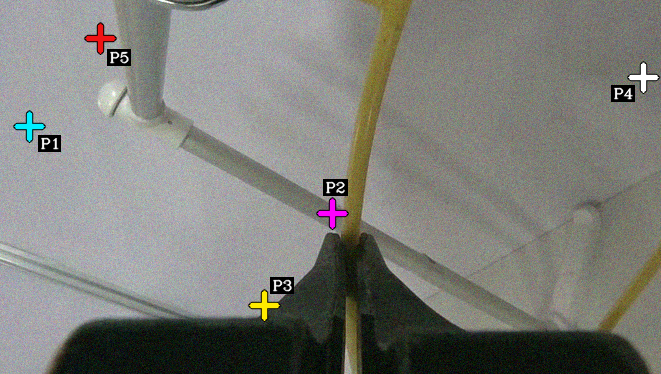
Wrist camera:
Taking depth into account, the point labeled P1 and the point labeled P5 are 21 centimetres apart.
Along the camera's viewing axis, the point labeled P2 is 36 centimetres out.
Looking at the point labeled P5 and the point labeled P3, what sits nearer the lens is the point labeled P5.
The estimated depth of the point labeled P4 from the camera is 41 centimetres.
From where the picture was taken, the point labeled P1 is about 58 centimetres away.
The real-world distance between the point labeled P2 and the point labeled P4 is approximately 37 centimetres.
